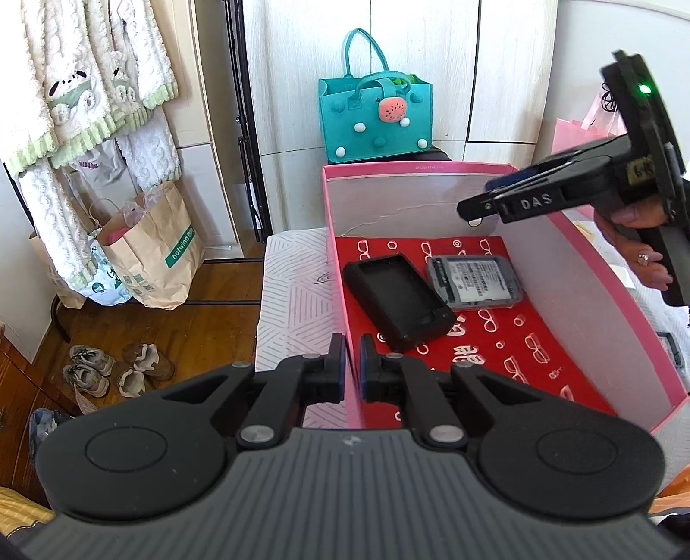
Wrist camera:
As far as I can tell, the surface at [296, 277] is 32.9 centimetres from the camera.
The camera depth at the surface at [587, 333] is 21.0 centimetres.
In the real scene, the surface at [460, 294] and the surface at [587, 333] are separated by 12.5 centimetres, point to point.
